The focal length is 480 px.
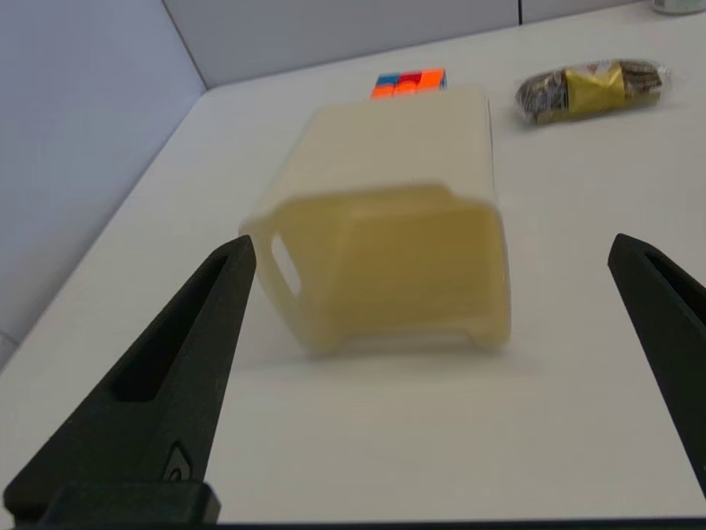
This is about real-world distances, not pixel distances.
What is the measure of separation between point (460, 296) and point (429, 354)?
0.129 feet

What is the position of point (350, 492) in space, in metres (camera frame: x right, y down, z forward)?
(-0.001, 0.102, 0.212)

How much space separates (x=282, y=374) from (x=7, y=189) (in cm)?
26.9

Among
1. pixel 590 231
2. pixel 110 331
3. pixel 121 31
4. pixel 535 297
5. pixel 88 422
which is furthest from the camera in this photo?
pixel 121 31

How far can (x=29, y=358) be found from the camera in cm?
34.7

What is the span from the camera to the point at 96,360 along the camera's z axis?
0.32 metres

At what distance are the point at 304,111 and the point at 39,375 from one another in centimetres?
34.1

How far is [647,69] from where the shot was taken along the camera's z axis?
1.141 ft

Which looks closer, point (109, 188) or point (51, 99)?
point (51, 99)

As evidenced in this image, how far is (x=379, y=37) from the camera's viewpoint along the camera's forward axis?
0.57 metres

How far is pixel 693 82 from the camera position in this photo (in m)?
0.36

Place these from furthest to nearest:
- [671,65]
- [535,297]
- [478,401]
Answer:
[671,65] > [535,297] > [478,401]

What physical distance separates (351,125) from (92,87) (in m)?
0.33

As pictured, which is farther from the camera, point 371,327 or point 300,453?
point 371,327

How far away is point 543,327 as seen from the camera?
0.24 m

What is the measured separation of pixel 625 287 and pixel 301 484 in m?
0.17

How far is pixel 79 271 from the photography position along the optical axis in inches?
16.20

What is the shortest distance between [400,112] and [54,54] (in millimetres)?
340

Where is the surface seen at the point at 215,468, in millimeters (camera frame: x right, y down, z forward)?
(-67, 101, 240)

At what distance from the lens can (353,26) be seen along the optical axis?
568 millimetres

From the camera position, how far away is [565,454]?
0.635 feet

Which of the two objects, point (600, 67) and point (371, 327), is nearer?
point (371, 327)

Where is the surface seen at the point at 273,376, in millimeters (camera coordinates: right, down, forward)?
(-44, 63, 272)
